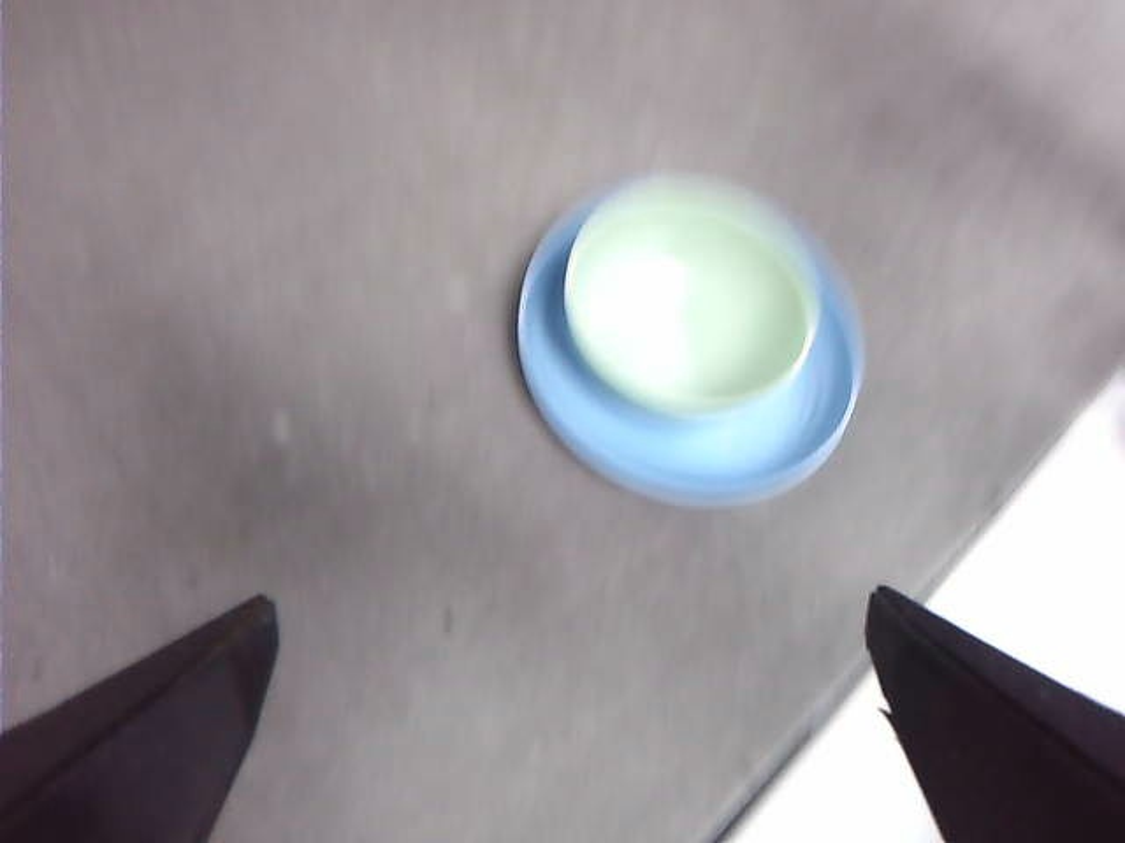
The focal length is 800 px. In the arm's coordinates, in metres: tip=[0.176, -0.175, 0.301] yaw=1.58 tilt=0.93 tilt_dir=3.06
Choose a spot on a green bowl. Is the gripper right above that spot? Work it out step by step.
Green bowl: at (693, 308)
Going straight down, the gripper lands at: (508, 825)
Error right in the picture ~ 0.107 m
Error up in the picture ~ 0.294 m
Picture right, in the arm's axes = (cos(yaw), sin(yaw)) = (cos(1.58), sin(1.58)) = (-0.009, 1.000)
Picture up, in the arm's axes = (-sin(yaw), cos(yaw)) = (-1.000, -0.009)
Move = error right * picture right + error up * picture up = 0.107 * (-0.009, 1.000) + 0.294 * (-1.000, -0.009) = (-0.295, 0.104) m
New position = tip + move = (0.176, -0.175) + (-0.295, 0.104) = (-0.119, -0.071) m
Distance to move = sqrt((-0.295)**2 + 0.104**2) = 0.313 m
Lined up (within 0.02 m)? 0.313 >= 0.02, so no
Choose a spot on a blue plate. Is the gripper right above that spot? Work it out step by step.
Blue plate: at (740, 455)
Going straight down, the gripper lands at: (508, 825)
Error right in the picture ~ 0.128 m
Error up in the picture ~ 0.190 m
Picture right, in the arm's axes = (cos(yaw), sin(yaw)) = (cos(1.58), sin(1.58)) = (-0.009, 1.000)
Picture up, in the arm's axes = (-sin(yaw), cos(yaw)) = (-1.000, -0.009)
Move = error right * picture right + error up * picture up = 0.128 * (-0.009, 1.000) + 0.190 * (-1.000, -0.009) = (-0.191, 0.126) m
New position = tip + move = (0.176, -0.175) + (-0.191, 0.126) = (-0.015, -0.049) m
Distance to move = sqrt((-0.191)**2 + 0.126**2) = 0.229 m
Lined up (within 0.02 m)? 0.229 >= 0.02, so no
